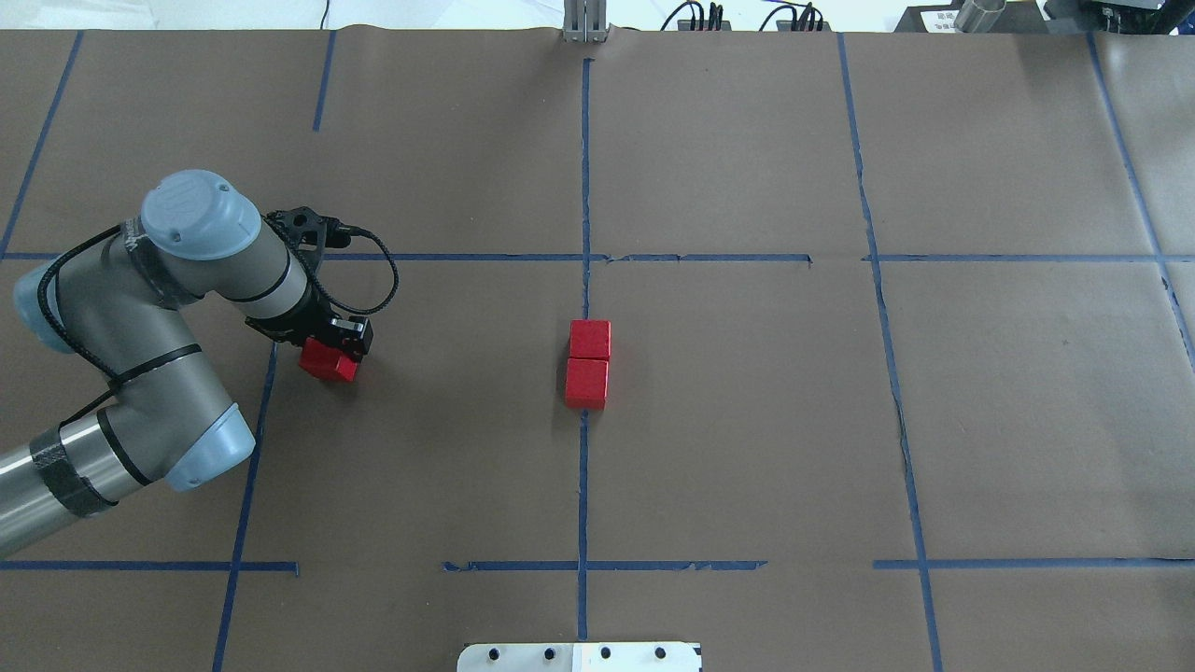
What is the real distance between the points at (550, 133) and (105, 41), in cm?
72.3
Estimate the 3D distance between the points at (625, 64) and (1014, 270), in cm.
63.7
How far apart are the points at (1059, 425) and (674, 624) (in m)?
0.542
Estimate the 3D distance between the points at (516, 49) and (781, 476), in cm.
75.0
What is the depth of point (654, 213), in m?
0.927
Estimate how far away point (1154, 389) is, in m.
0.837
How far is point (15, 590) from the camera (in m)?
0.737
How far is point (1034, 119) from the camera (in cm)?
98.4
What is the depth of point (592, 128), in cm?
97.4
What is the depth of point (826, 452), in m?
0.805
